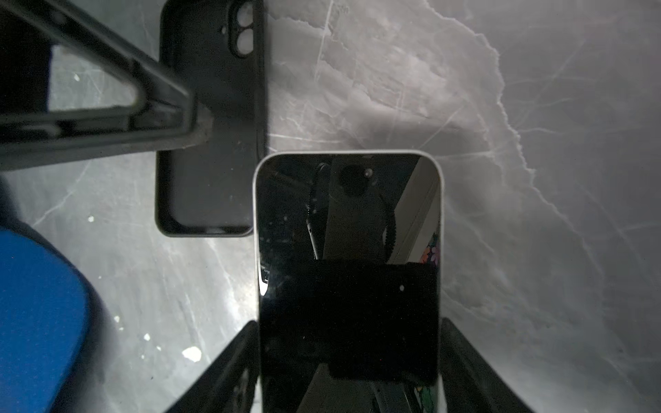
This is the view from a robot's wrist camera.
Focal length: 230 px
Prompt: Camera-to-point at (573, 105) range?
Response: 12 centimeters

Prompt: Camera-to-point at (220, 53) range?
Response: 16 centimeters

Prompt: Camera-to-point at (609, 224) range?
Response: 12 centimeters

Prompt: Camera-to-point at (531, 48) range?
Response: 12 centimeters

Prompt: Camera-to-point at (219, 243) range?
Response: 15 centimeters

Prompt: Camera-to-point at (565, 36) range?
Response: 12 centimeters

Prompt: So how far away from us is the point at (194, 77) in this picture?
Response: 16 centimeters

